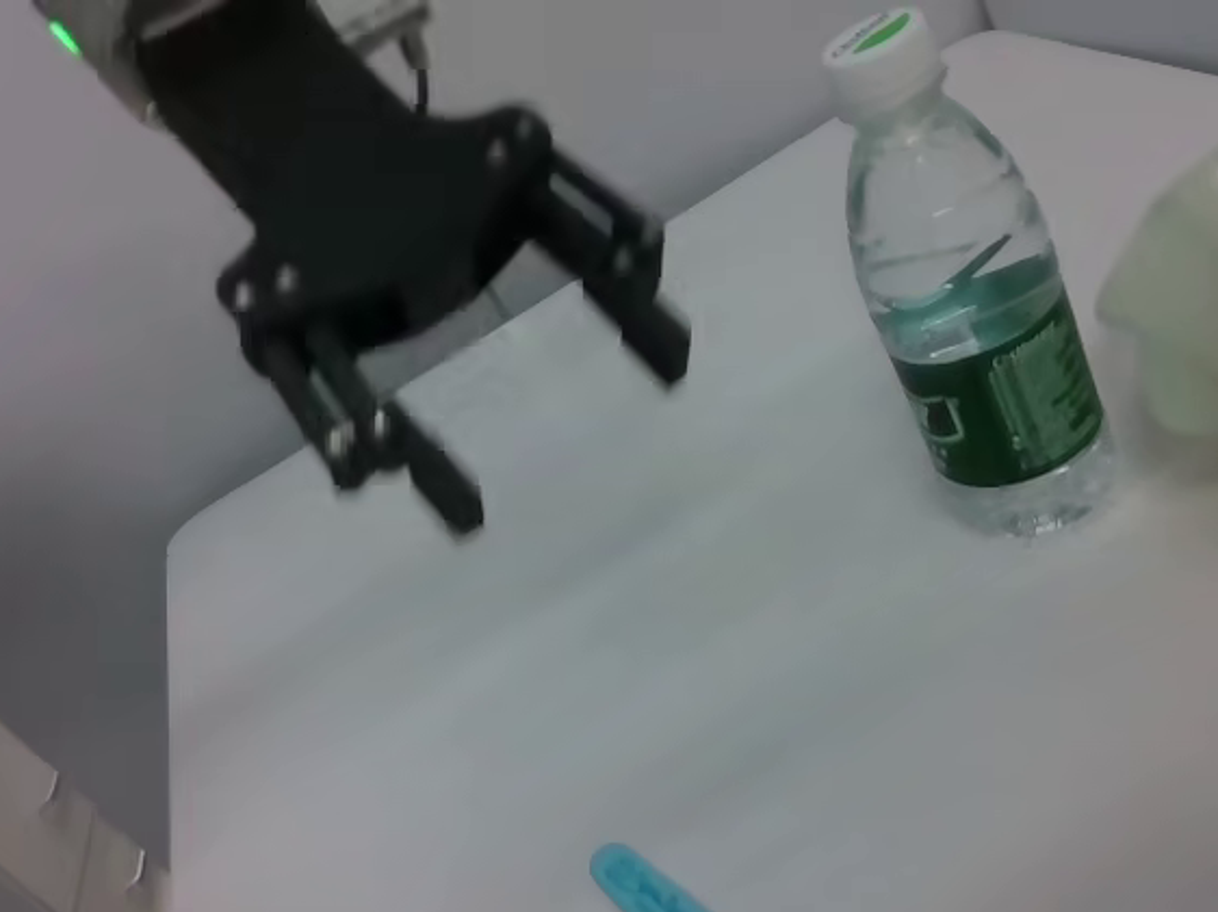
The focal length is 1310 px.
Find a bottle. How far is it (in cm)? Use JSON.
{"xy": [976, 326], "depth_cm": 40.6}
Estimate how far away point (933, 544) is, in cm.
47.9
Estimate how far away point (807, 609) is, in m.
0.483
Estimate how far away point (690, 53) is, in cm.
80.1
